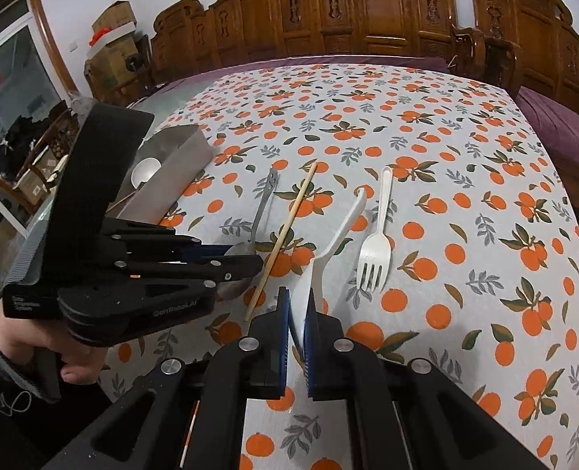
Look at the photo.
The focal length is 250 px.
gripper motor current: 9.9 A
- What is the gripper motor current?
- 9.9 A
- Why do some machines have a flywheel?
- A flywheel stores rotational energy and helps keep the machine's speed steady.
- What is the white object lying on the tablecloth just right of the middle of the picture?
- A white fork
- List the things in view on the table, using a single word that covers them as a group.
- Utensils
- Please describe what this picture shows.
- A black gripper reaches over a table with an orange-patterned tablecloth, where a fork, spoons and chopsticks can be seen, with carved wooden seating behind.
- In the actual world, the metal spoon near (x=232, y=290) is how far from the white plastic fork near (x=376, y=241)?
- Looks like 12.5 cm.
